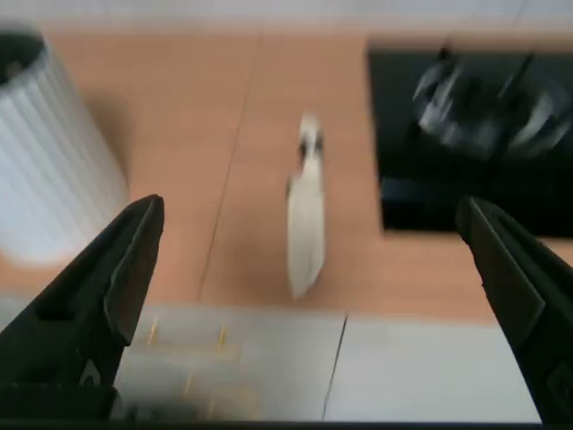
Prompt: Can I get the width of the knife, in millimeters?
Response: around 44 millimeters

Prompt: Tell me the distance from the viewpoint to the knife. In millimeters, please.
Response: around 468 millimeters

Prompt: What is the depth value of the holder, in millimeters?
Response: around 324 millimeters

